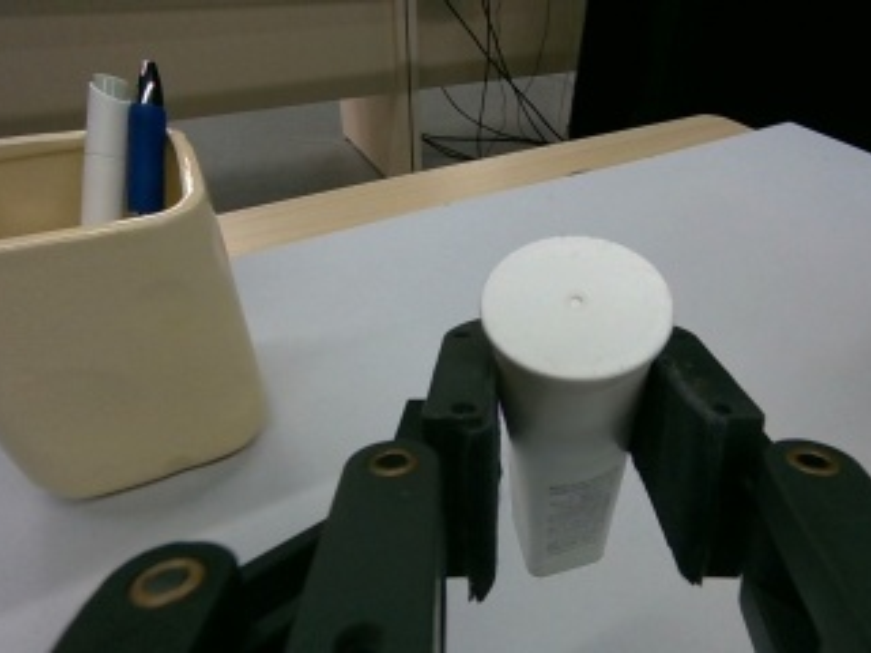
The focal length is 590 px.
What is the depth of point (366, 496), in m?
0.064
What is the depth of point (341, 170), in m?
2.017
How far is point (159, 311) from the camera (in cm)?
18.4
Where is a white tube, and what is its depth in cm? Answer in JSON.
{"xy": [572, 382], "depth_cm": 8.2}
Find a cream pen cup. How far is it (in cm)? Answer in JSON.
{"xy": [88, 338], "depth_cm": 17.8}
